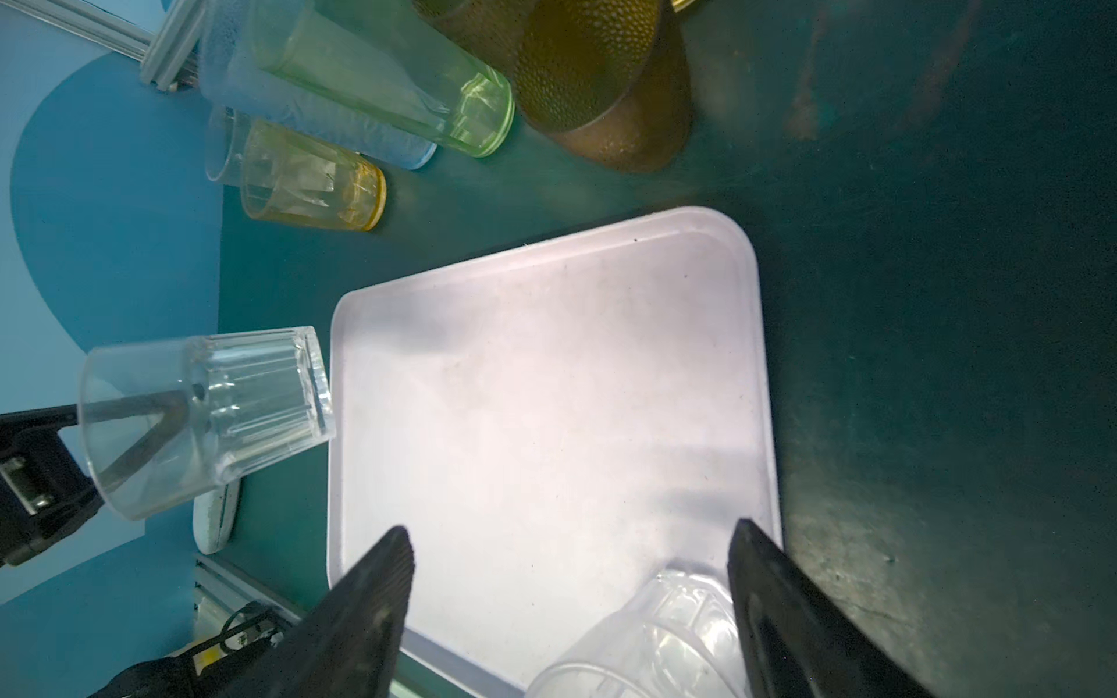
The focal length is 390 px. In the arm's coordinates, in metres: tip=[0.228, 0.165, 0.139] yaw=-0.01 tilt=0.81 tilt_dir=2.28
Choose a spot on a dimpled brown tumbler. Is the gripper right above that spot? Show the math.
Dimpled brown tumbler: at (603, 74)
Going straight down, the gripper lands at: (701, 452)
Error right in the image ≈ -0.035 m
Error up in the image ≈ 0.186 m
Image right, in the arm's axes = (cos(yaw), sin(yaw)) = (cos(-0.01), sin(-0.01)) = (1.000, -0.010)
Image up, in the arm's axes = (-sin(yaw), cos(yaw)) = (0.010, 1.000)
Move = error right × image right + error up × image up = -0.035 × (1.000, -0.010) + 0.186 × (0.010, 1.000) = (-0.033, 0.186) m
New position = tip + move = (0.228, 0.165) + (-0.033, 0.186) = (0.195, 0.351) m
Distance to move = √((-0.033)² + 0.186²) = 0.189 m
Lined up (within 0.02 m)? 0.189 ≥ 0.02, so no
